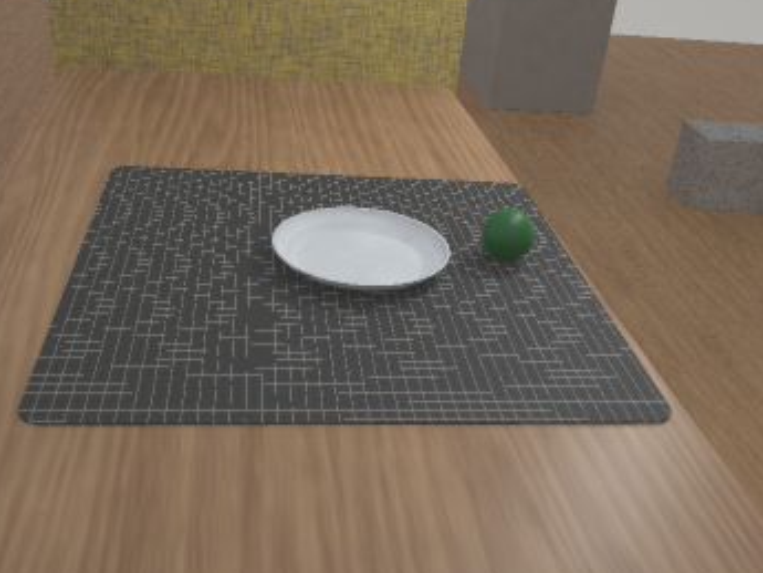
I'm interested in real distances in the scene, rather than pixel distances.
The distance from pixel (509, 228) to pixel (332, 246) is 155 mm.
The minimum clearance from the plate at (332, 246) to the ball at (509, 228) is 34 mm.
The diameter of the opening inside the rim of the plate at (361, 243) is 147 mm.
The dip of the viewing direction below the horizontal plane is 28°.
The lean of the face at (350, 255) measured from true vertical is 90°.
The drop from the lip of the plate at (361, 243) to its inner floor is 15 mm.
